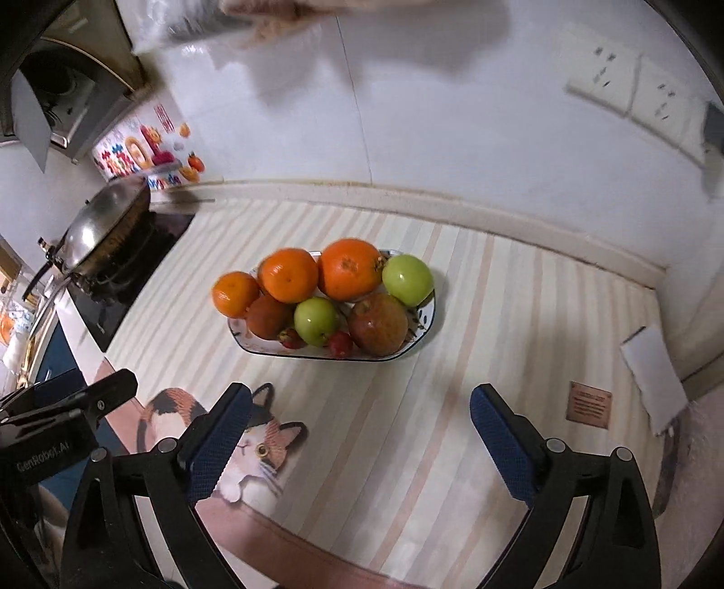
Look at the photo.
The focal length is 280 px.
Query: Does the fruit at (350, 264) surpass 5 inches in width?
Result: No.
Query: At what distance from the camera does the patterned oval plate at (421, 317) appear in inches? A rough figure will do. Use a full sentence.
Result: Relative to the camera, the patterned oval plate at (421, 317) sits at a depth of 13 inches.
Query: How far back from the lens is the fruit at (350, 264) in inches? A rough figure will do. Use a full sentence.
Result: The distance between the camera and the fruit at (350, 264) comes out to 12 inches.
